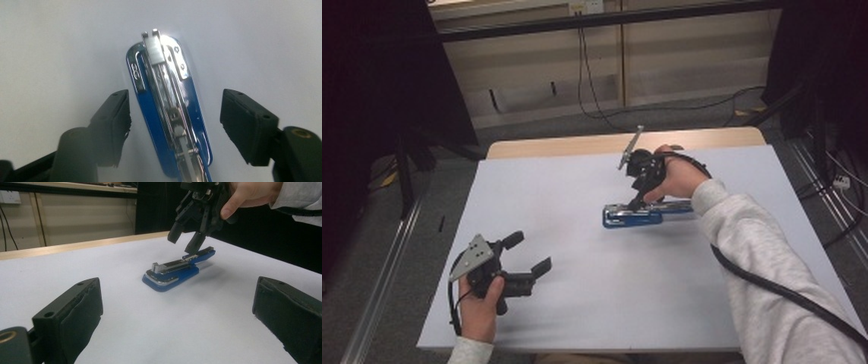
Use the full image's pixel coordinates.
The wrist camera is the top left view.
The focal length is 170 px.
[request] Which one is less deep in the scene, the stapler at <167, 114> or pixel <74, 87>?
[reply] The stapler at <167, 114>
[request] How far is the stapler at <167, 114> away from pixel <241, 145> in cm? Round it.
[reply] ~7 cm
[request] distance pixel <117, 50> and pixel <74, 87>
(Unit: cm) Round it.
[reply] ~6 cm
